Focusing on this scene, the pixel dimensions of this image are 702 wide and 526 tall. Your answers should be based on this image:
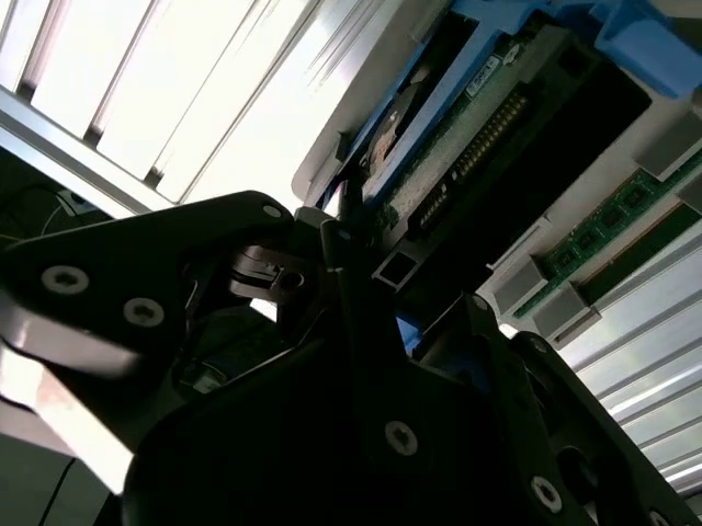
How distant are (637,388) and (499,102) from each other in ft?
1.092

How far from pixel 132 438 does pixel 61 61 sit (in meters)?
0.244

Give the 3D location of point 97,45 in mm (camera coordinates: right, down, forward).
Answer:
(-131, -112, 222)

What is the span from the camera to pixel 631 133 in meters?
0.225

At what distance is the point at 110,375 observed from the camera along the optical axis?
0.214 feet

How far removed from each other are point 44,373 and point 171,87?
0.207m

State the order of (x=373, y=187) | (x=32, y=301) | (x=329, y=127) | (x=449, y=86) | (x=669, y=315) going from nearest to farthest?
(x=32, y=301), (x=449, y=86), (x=373, y=187), (x=329, y=127), (x=669, y=315)

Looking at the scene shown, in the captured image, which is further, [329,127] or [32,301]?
[329,127]

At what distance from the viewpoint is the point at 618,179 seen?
23.8cm

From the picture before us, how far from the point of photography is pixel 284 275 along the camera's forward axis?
110 millimetres

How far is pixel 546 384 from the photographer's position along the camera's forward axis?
0.367 ft

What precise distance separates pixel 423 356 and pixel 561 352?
0.241m

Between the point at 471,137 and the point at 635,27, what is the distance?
0.036 metres

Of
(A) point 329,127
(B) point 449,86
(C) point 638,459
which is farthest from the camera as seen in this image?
(A) point 329,127

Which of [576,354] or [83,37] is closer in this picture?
[83,37]

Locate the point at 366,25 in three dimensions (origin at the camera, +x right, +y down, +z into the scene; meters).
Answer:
(0.008, -0.116, 0.212)

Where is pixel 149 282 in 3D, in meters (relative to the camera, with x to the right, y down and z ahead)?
(-0.035, 0.004, 0.075)

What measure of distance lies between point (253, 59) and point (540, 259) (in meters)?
0.201

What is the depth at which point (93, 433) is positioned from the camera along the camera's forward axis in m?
0.062

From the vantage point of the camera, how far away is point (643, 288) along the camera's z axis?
28.5 cm

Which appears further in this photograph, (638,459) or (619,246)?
(619,246)

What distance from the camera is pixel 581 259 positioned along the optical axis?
252 mm

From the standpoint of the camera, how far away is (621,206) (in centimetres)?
23.9
